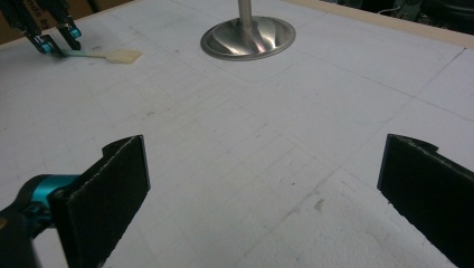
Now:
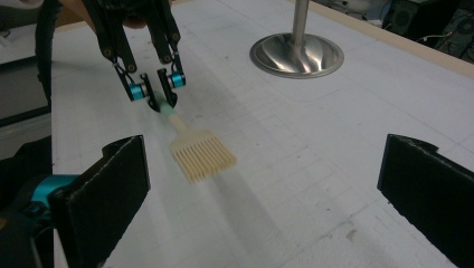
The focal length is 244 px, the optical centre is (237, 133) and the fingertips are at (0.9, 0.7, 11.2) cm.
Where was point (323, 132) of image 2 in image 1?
[281, 107]
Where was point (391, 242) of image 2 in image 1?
[360, 205]
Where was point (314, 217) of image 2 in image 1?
[279, 194]
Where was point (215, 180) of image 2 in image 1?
[172, 175]
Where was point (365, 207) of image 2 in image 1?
[330, 174]
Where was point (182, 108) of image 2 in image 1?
[133, 108]
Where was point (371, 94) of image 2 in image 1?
[326, 63]
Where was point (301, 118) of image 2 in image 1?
[258, 98]
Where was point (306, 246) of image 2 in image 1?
[274, 226]
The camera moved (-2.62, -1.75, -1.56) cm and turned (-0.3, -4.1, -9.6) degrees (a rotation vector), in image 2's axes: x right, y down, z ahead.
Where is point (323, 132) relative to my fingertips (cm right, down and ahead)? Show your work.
Same point in image 1: (281, 107)
Lens distortion: small
Corrected for the turn = (281, 107) rotated by (0.3, 4.1, 9.6) degrees = (303, 115)
Parallax in x = 303 - 323 = -20 px
Pixels from centre = 303 - 237 = 66 px
Depth = (focal length * move right - pixels from centre * move ahead) / parallax = (244 * (-2.62) - 66 * (-1.56)) / (-20) = (-639.28 - (-102.96)) / (-20) = -536.32 / (-20) = 26.8 cm
Right of the camera = (x - centre x) * depth / focal length = (323 - 237) * 26.8 / 244 = 9.4 cm
Down from the camera = (y - centre y) * depth / focal length = (132 - 133) * 26.8 / 244 = -0.1 cm
From the fingertips = (right, down, depth) - fingertips = (9.4, -0.1, 26.8) - (0.9, 0.7, 11.2) = (8.5, -0.8, 15.6) cm
Between the fingers? no
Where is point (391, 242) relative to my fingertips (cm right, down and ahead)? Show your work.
Same point in image 1: (360, 205)
Lens distortion: small
Corrected for the turn = (360, 205) rotated by (0.3, 4.1, 9.6) degrees = (368, 228)
Parallax in x = 368 - 391 = -23 px
Pixels from centre = 368 - 237 = 131 px
Depth = (focal length * move right - pixels from centre * move ahead) / parallax = (244 * (-2.62) - 131 * (-1.56)) / (-23) = (-639.28 - (-204.36)) / (-23) = -434.92 / (-23) = 18.9 cm
Right of the camera ≈ 12.1 cm
Down from the camera ≈ 8.6 cm
From the fingertips = (right, down, depth) - fingertips = (12.1, 8.6, 18.9) - (0.9, 0.7, 11.2) = (11.2, 7.9, 7.7) cm
Between the fingers? no
